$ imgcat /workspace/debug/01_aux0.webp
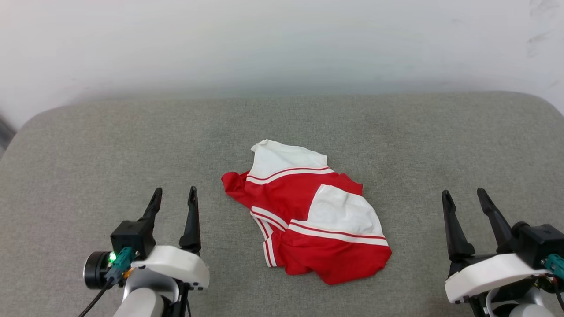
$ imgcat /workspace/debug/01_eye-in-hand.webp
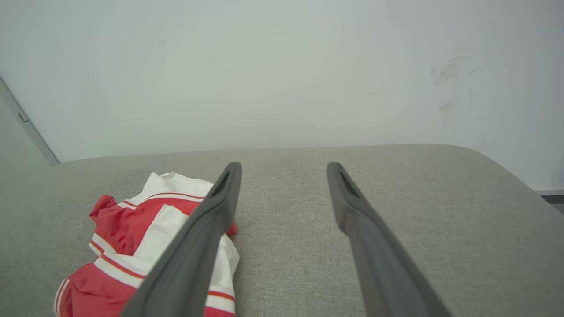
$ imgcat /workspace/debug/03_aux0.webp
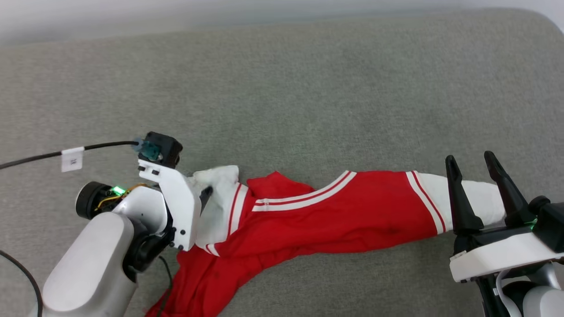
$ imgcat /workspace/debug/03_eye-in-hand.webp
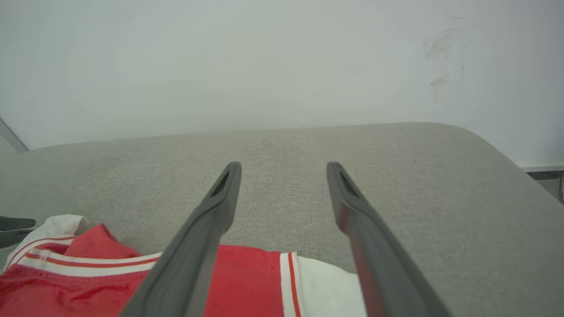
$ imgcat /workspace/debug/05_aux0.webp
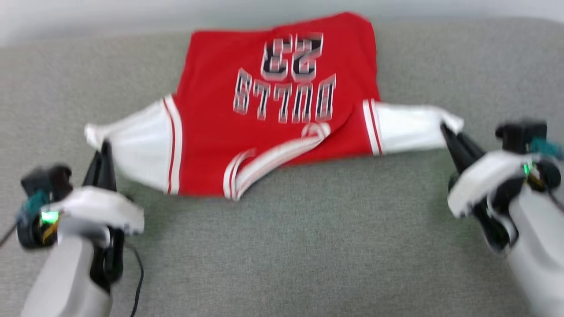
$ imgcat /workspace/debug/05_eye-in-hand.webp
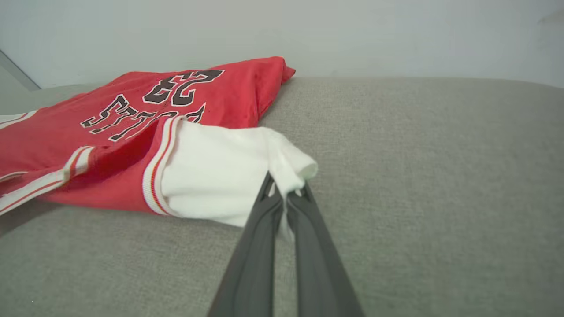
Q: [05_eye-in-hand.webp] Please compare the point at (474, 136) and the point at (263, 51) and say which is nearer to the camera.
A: the point at (474, 136)
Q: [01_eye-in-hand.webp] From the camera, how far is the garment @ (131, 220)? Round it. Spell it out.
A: twenty-seven centimetres
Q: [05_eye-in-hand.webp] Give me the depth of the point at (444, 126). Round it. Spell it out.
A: twenty-one centimetres
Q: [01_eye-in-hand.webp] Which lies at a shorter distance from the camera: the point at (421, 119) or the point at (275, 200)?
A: the point at (275, 200)
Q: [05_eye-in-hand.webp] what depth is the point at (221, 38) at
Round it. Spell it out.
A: forty-six centimetres
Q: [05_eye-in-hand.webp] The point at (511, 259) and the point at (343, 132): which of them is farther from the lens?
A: the point at (343, 132)
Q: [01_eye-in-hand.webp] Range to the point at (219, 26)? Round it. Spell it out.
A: fifty-four centimetres
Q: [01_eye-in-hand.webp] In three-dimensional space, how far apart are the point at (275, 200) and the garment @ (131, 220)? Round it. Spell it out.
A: nineteen centimetres
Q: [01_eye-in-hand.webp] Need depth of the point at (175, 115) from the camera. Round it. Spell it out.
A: sixty-seven centimetres
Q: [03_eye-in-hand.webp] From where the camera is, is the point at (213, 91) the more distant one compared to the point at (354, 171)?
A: yes
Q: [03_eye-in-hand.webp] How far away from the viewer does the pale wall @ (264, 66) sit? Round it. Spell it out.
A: fifty-five centimetres
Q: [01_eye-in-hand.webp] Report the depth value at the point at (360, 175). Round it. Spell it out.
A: thirty-seven centimetres
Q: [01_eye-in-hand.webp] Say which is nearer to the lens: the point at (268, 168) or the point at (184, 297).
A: the point at (184, 297)
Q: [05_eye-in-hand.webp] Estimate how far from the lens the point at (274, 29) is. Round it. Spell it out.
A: forty-three centimetres
